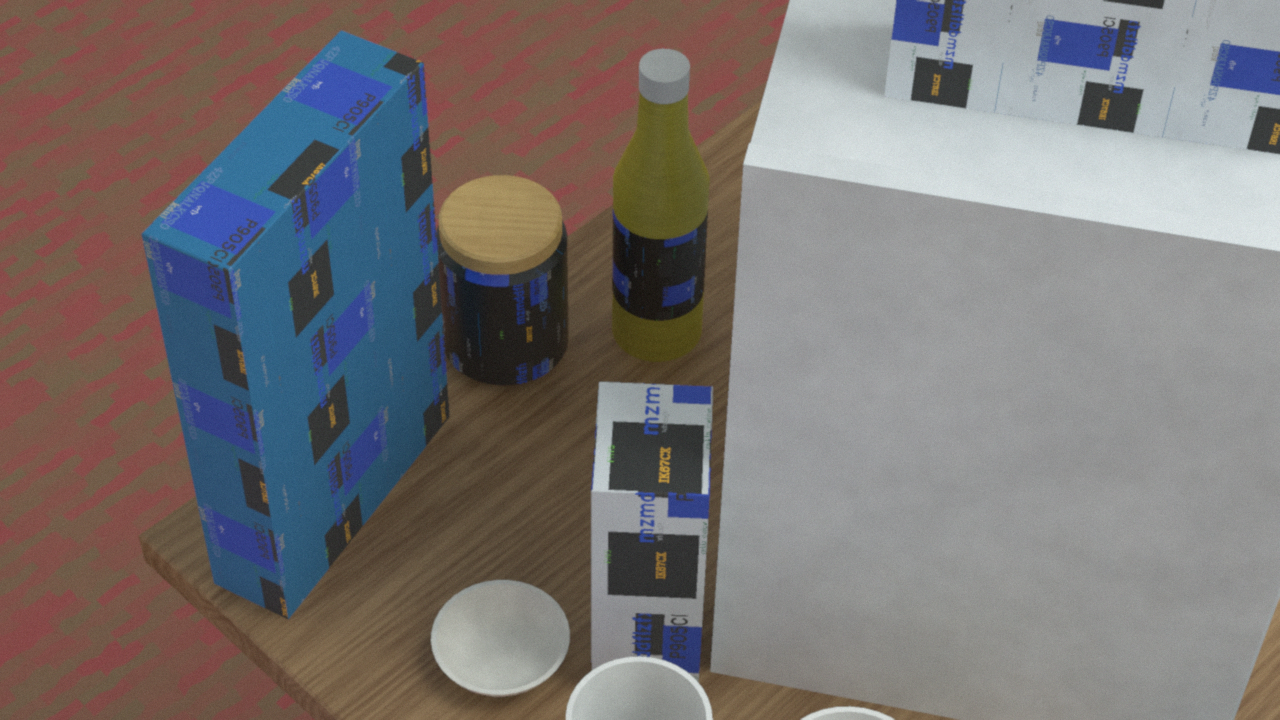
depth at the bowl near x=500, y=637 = 1.38 m
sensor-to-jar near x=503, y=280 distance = 1.44 m
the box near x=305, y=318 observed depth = 1.26 m
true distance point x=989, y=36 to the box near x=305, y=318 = 0.42 m
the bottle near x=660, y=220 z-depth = 1.43 m
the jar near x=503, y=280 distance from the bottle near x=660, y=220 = 0.10 m
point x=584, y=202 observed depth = 2.93 m
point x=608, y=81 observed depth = 3.08 m
